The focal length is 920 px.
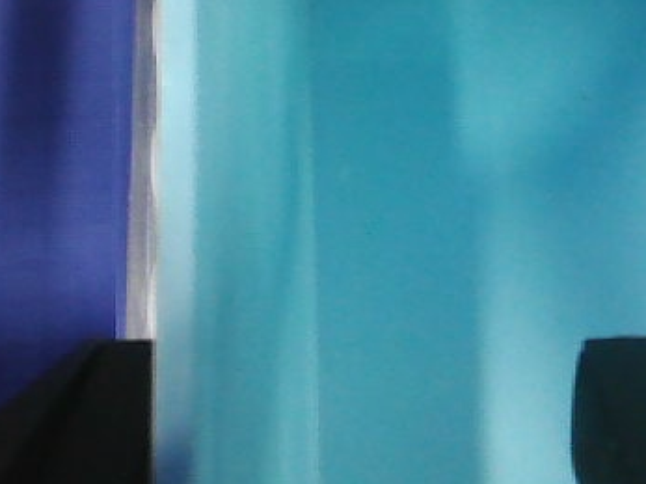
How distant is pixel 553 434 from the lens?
0.200 m

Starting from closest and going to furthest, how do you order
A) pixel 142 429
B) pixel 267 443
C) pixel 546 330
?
pixel 142 429 → pixel 267 443 → pixel 546 330

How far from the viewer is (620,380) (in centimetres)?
10.1

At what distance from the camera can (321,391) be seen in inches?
8.11

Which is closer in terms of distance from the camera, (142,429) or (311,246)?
(142,429)

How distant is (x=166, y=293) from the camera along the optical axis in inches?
3.78

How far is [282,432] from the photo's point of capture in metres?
0.163

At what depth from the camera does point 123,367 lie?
0.104 m

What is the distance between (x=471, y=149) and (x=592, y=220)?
29 millimetres

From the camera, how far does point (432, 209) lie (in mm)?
192

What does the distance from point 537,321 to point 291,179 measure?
5.8cm

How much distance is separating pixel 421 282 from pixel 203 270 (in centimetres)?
9.9

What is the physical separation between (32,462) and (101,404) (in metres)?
0.010

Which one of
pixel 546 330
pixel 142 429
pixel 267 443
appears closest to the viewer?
pixel 142 429

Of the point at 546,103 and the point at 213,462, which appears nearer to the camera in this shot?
the point at 213,462

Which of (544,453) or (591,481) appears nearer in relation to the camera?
(591,481)

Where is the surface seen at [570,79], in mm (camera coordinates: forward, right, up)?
(192, 53, 34)

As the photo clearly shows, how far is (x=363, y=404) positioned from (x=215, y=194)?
4.09 inches

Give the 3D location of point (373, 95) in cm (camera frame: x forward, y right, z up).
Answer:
(19.9, 1.1, 3.2)

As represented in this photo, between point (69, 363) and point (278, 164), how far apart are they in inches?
2.79

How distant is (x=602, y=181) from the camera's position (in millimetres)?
191

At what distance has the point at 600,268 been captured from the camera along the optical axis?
0.189 meters

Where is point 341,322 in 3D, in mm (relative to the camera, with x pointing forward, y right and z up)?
(204, 4, -17)
